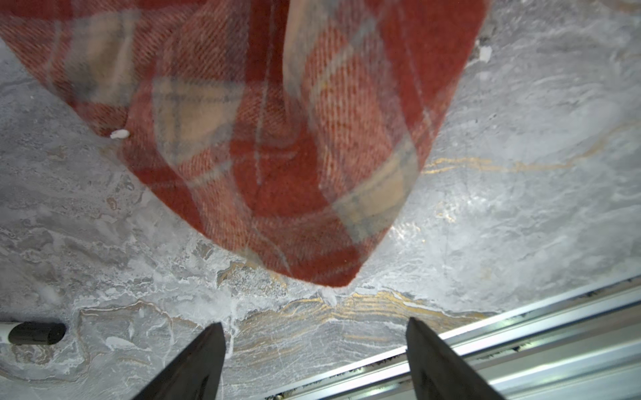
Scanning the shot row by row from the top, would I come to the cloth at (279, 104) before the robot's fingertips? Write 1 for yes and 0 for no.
1

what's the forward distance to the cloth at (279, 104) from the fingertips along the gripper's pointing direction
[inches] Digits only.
2.3

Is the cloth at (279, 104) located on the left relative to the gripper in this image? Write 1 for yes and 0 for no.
1

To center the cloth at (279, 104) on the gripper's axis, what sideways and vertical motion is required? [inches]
left 0.7, then up 3.1

